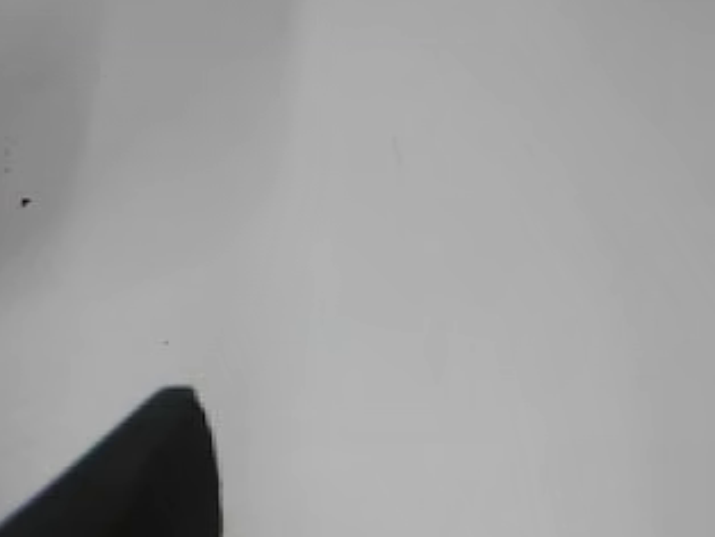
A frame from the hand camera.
Operator: State how much farther from the camera point 167,126 is than point 713,237. (in cm)
Robot: Point 167,126 sits 6 cm further back.
Operator: How far back from the lens is point 96,135, in cm?
Robot: Maybe 44 cm.
Operator: Can you tell how far point 472,324 is from the camera, in cm?
Robot: Looks like 37 cm.
Operator: distance from camera to point 292,94, in cm?
Robot: Roughly 44 cm from the viewpoint.
Operator: please estimate depth for point 461,42
(in cm)
Robot: Estimated at 44 cm.
Operator: Work out how far point 146,35 is from the camera's viewpoint. (in cm)
Robot: 47 cm.
